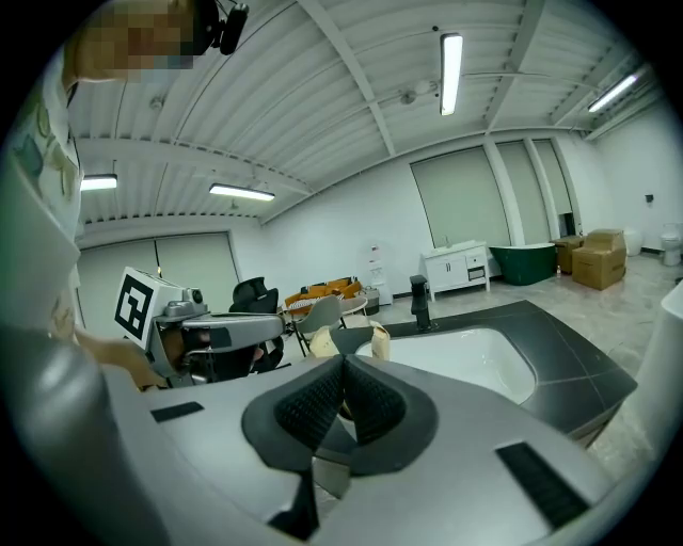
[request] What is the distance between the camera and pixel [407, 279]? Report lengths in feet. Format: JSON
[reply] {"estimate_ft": 10.8}
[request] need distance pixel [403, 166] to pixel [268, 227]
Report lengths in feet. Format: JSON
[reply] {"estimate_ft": 12.9}
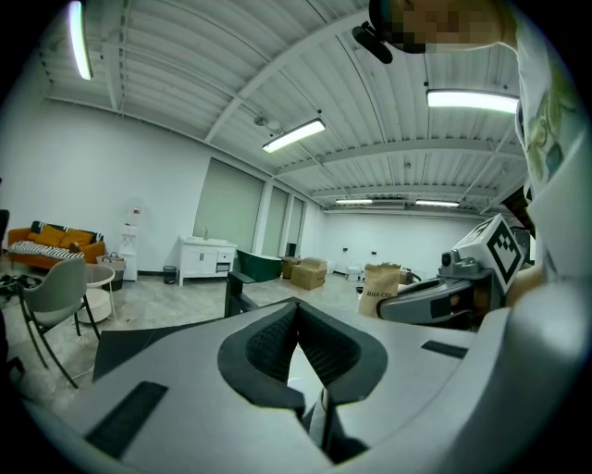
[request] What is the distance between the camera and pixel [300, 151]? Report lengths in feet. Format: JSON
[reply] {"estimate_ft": 9.4}
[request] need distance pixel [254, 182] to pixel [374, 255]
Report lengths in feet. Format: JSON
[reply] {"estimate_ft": 16.0}
